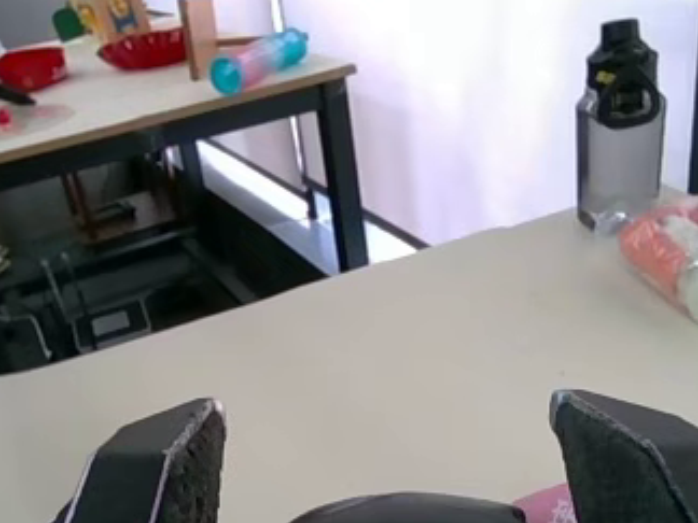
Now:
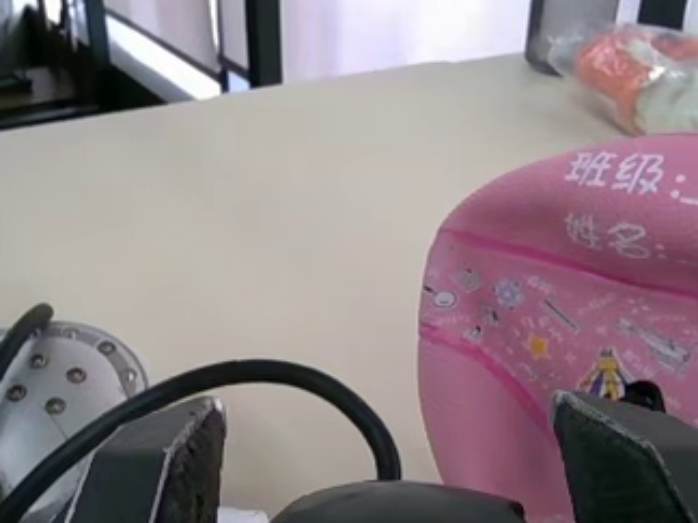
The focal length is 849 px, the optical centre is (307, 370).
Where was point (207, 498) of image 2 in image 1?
on the gripper
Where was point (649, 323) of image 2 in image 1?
out of view
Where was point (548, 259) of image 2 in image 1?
out of view
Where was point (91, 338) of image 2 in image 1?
out of view
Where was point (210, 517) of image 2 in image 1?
on the gripper
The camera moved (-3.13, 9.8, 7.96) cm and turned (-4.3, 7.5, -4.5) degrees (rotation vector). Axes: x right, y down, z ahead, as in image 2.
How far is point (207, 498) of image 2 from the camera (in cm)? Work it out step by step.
In image 1: it moves with the camera, so can't triangulate
Estimated depth ≈ 9.0 cm
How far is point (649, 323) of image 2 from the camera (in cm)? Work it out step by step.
In image 1: out of view, so can't triangulate
Estimated depth ≈ 28.1 cm
